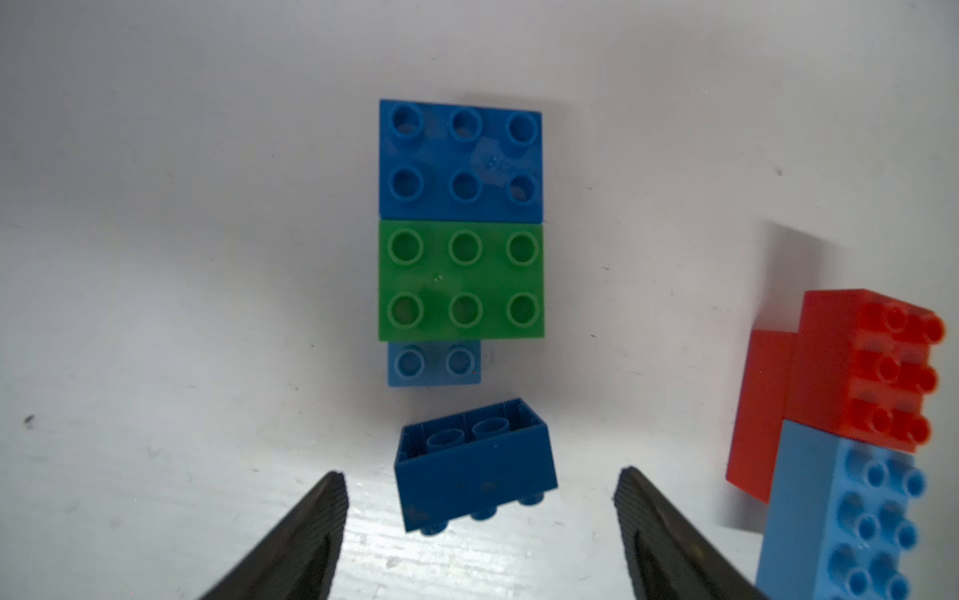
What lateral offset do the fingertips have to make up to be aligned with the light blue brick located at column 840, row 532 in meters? 0.118 meters to the right
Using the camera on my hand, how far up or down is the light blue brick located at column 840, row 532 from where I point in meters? 0.026 meters down
